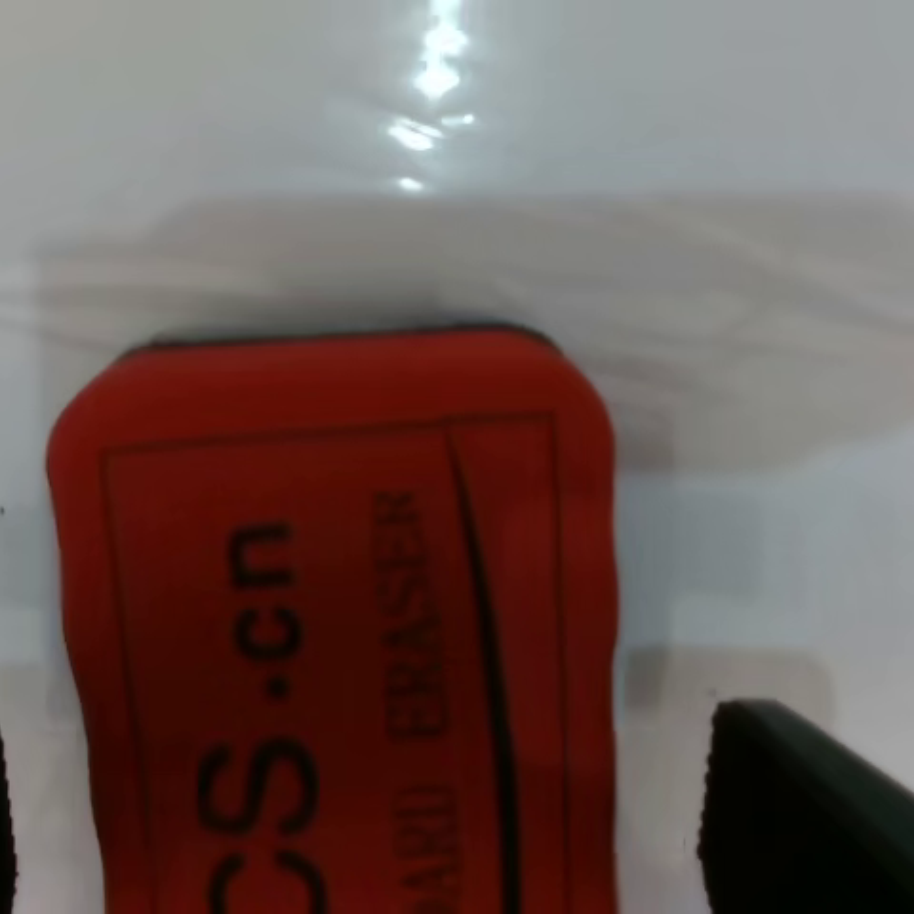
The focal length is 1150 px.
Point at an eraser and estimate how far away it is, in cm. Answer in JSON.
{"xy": [330, 629], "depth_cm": 11.8}
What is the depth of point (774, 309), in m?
0.133
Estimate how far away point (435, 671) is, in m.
0.119
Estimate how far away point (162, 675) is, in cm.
11.9
